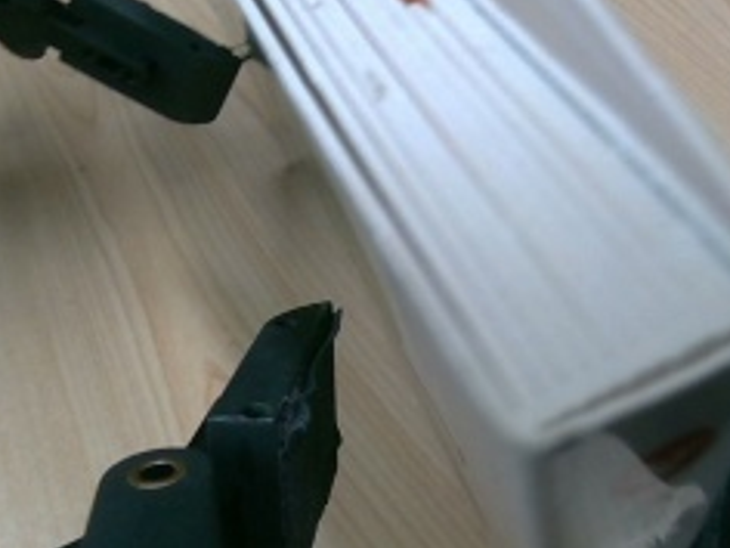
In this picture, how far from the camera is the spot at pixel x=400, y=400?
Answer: 0.173 metres
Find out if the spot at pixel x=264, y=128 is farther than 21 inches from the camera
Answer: no
